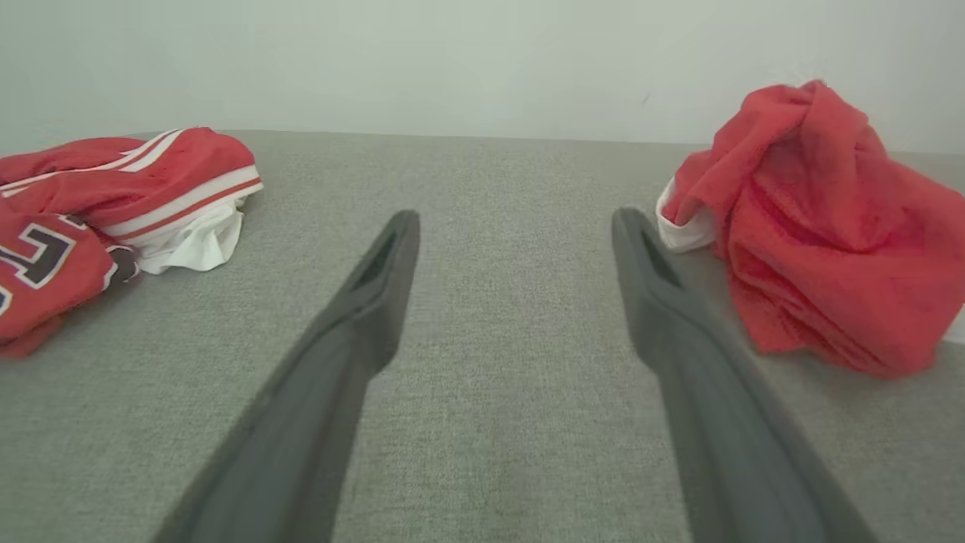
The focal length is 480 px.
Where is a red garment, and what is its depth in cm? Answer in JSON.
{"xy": [855, 246], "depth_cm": 21.7}
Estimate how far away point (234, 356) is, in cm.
22.0
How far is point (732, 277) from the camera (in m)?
0.27
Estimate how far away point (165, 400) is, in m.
0.20
